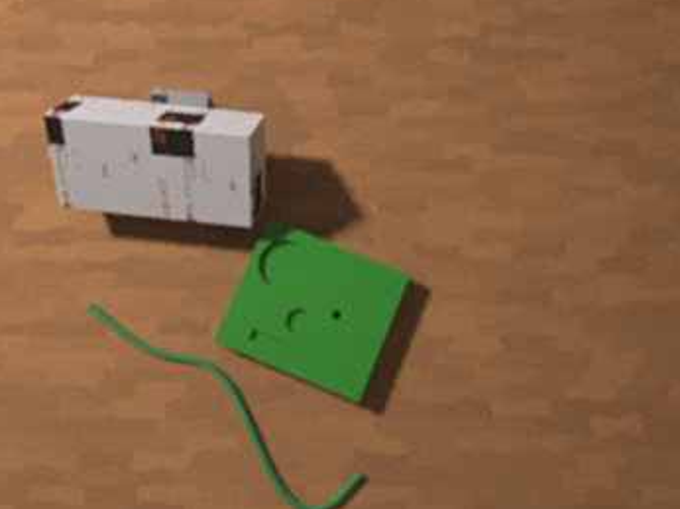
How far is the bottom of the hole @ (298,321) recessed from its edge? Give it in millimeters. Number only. 4
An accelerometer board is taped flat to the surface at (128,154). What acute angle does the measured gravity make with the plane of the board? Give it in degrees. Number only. 47
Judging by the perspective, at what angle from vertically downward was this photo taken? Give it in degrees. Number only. 13
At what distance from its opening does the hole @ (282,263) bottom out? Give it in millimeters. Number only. 5
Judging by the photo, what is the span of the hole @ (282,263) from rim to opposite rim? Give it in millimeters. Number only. 39
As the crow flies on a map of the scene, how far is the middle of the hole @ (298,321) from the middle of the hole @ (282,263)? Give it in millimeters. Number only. 47
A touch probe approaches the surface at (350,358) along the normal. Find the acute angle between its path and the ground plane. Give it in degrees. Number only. 90
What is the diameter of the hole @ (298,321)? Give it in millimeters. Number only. 20
